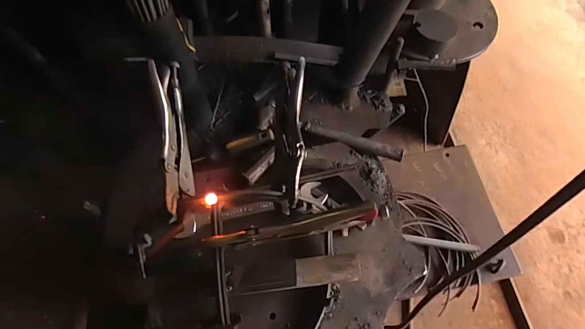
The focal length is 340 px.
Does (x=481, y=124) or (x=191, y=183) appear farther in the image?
(x=481, y=124)

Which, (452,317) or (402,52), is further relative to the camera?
(452,317)

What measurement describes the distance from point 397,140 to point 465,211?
61.2 centimetres

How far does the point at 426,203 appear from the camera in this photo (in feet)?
2.616

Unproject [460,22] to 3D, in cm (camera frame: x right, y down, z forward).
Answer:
(28.7, -24.2, 58.1)

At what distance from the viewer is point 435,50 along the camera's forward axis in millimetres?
545

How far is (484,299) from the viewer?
45.96 inches

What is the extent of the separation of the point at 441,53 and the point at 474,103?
3.477 feet

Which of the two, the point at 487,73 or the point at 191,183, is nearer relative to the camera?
the point at 191,183

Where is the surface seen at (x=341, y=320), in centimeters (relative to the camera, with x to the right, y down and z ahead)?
(5.9, 18.9, 41.2)

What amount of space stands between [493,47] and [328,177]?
5.141ft

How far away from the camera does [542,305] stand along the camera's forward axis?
1.149 m

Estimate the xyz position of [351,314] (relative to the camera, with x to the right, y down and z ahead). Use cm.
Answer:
(7.2, 18.3, 41.5)

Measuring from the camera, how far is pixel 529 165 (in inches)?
54.76

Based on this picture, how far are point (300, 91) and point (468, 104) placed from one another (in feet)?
4.144

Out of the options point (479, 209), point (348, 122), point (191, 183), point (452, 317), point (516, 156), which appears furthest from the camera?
point (516, 156)

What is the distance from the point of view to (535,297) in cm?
115.9

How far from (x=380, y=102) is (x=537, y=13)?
1720mm

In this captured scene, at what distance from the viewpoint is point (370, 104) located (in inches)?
23.46

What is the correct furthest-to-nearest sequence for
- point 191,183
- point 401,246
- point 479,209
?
point 479,209, point 401,246, point 191,183

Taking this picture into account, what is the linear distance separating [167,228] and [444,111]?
1150 millimetres

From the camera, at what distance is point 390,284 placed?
431 millimetres

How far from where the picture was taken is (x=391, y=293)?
0.426 meters
